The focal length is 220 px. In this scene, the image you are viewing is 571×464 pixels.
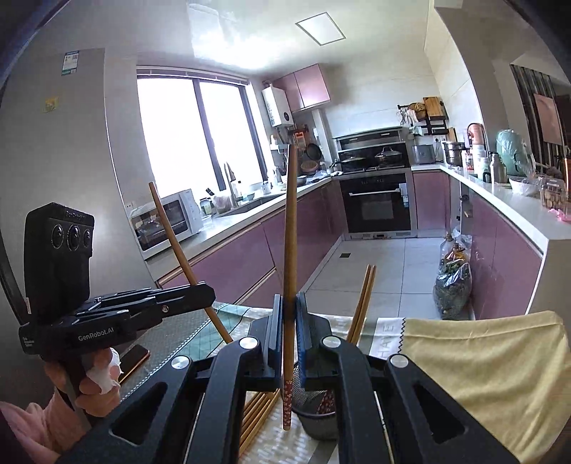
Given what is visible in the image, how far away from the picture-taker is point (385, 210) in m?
2.22

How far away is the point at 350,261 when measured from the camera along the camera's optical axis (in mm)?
2125

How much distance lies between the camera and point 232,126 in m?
2.07

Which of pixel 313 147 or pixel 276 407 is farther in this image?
pixel 313 147

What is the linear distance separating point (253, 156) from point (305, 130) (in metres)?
0.90

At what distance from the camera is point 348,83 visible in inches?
85.87

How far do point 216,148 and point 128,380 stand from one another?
202.8 centimetres

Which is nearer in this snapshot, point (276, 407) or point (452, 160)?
point (276, 407)

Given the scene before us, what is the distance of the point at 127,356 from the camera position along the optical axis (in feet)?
1.29

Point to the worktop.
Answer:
(505,200)

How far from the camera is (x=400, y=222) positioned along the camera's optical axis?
219.5 cm

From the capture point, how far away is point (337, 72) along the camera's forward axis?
2160 millimetres

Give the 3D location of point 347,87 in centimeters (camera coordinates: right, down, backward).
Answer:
(78.9, -207.8, -221.5)

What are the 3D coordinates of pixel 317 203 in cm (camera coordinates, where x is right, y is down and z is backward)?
(29.7, -42.2, -210.3)

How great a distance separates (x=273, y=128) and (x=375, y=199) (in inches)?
57.56

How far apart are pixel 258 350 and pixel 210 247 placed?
0.98 meters

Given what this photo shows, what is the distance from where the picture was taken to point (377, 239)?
7.868ft

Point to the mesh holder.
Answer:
(318, 425)

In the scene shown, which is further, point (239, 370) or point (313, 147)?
point (313, 147)
